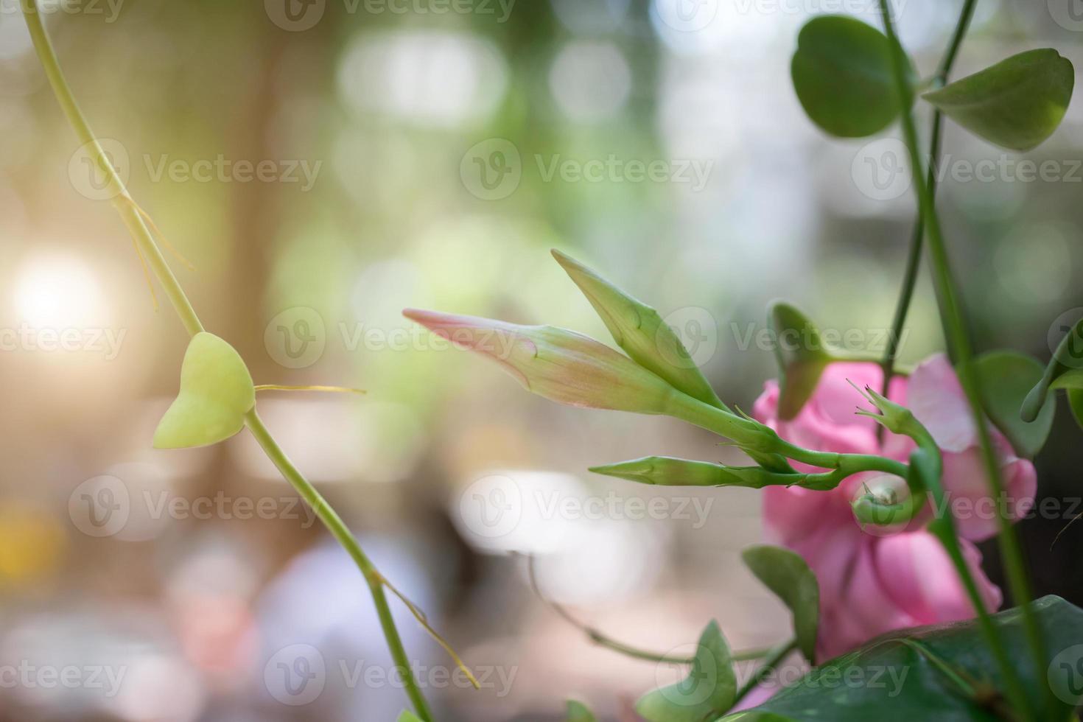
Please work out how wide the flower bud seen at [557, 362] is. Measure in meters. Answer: 0.012 meters
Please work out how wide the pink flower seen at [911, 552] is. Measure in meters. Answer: 0.053 meters
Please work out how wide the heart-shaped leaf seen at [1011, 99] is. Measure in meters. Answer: 0.016 meters
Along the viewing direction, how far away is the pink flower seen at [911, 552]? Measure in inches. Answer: 8.4 inches
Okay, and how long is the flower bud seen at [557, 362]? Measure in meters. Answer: 0.050 meters
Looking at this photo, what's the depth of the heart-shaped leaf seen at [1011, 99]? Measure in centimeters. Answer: 18.9 centimeters
